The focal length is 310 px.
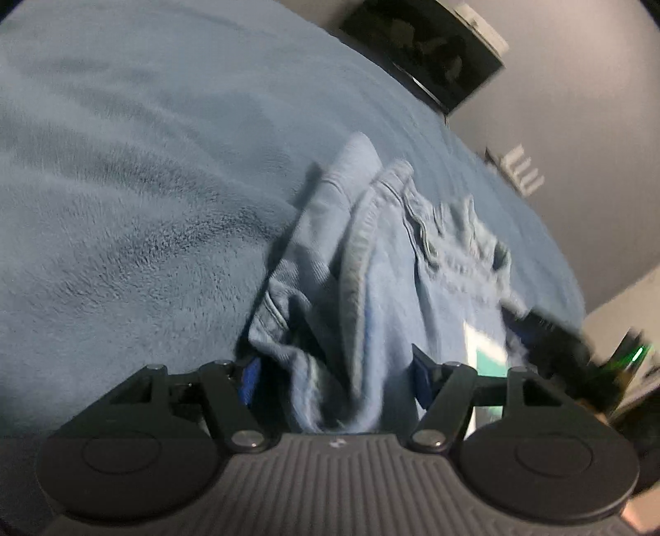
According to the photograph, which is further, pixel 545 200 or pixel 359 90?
pixel 545 200

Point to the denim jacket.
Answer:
(371, 263)

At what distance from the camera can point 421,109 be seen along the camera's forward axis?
68.0 centimetres

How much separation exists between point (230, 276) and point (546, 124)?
188.5 centimetres

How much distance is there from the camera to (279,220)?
0.187m

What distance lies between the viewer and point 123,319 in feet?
0.330

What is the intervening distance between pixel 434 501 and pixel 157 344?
0.358ft

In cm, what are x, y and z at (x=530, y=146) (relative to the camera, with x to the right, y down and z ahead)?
(111.5, -74.5, 139.1)

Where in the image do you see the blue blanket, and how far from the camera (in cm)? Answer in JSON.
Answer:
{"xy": [123, 205], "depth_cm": 12.0}

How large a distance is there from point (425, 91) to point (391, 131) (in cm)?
112.7

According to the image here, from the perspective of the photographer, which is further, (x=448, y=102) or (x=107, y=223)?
(x=448, y=102)

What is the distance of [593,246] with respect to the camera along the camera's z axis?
5.342ft

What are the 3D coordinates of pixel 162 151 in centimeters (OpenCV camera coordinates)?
(-10.2, -7.3, 15.0)

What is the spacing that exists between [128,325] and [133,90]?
16.8cm

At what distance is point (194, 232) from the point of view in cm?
14.1

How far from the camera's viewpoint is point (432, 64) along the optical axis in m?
1.168

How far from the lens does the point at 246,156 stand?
194mm

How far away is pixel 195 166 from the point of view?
16.2cm

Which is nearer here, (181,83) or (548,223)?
(181,83)
